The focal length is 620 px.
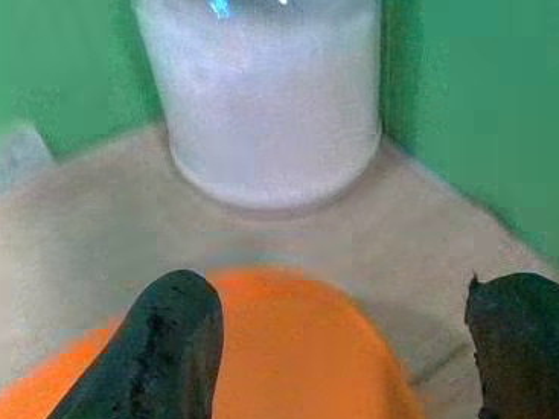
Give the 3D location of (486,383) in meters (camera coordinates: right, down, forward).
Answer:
(0.031, 0.026, 0.090)

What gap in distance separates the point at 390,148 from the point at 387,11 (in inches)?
2.97

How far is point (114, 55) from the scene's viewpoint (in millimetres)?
333

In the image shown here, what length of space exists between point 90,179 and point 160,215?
52mm

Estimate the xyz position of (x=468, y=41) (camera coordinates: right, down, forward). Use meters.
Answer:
(0.075, -0.066, 0.247)

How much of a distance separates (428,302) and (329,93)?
0.328ft

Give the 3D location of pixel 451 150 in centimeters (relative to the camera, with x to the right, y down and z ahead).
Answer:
(8.0, -2.7, 28.7)

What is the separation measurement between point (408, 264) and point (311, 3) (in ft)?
0.401

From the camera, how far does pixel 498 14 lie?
226 mm

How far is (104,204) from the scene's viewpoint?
33.2cm

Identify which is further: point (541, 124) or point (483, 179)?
point (483, 179)

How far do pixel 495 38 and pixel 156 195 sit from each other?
186 millimetres

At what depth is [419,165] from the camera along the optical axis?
12.42 inches

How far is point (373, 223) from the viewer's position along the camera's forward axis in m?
0.303

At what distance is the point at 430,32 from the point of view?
0.869ft

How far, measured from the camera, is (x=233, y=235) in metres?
0.308

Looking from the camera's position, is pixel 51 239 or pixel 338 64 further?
pixel 51 239

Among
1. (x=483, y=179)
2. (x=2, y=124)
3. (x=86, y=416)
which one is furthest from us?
(x=2, y=124)

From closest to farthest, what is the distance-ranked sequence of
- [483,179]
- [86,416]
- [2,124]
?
[86,416]
[483,179]
[2,124]

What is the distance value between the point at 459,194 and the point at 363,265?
60 millimetres

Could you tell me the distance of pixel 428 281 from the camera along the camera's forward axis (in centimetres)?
27.5

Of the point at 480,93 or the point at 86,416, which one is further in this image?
the point at 480,93

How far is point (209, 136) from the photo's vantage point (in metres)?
0.277
